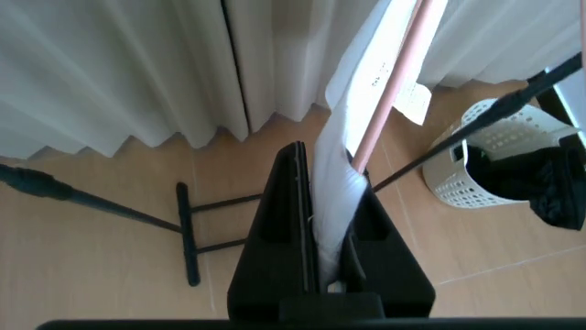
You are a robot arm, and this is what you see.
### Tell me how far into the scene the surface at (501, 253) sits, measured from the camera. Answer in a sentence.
Measured from the camera, the surface at (501, 253) is 1.218 m away.

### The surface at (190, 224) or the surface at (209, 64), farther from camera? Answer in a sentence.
As for the surface at (190, 224) and the surface at (209, 64), the farther away is the surface at (190, 224).

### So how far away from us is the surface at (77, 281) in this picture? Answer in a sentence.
The range from the camera to the surface at (77, 281) is 1.125 m.

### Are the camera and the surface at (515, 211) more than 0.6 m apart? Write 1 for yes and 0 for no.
1

